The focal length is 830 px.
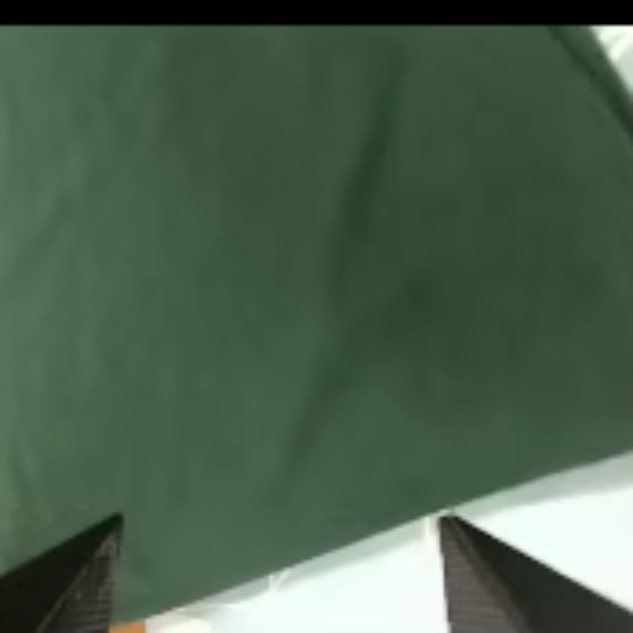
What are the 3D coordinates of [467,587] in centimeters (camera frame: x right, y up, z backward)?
(3.2, -5.7, -17.3)

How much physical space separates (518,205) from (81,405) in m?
0.211

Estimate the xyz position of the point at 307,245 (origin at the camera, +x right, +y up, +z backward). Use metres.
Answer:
(-0.003, 0.021, -0.255)

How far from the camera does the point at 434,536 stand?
25.5cm

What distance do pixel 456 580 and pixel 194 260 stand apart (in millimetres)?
149

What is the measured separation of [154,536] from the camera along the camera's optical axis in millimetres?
340

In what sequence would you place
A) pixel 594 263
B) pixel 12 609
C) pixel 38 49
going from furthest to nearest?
1. pixel 38 49
2. pixel 594 263
3. pixel 12 609

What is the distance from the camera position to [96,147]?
301 millimetres

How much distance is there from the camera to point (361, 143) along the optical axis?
0.235 metres

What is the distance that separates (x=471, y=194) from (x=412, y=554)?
0.379 feet

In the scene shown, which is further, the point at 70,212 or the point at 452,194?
the point at 70,212

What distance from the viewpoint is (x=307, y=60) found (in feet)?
0.783

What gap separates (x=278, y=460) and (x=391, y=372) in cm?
6.2

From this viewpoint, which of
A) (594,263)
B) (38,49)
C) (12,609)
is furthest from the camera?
(38,49)

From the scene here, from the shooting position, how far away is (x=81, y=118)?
302 millimetres

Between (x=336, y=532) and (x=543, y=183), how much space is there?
136mm

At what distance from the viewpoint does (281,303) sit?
0.267m

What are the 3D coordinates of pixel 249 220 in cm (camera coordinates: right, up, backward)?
(-2.1, 3.1, -26.7)

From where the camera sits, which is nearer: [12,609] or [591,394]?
[12,609]

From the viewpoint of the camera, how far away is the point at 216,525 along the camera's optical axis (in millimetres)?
315

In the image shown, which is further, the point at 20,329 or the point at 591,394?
the point at 20,329

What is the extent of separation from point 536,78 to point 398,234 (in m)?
0.054

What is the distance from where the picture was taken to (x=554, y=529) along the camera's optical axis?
0.230 m
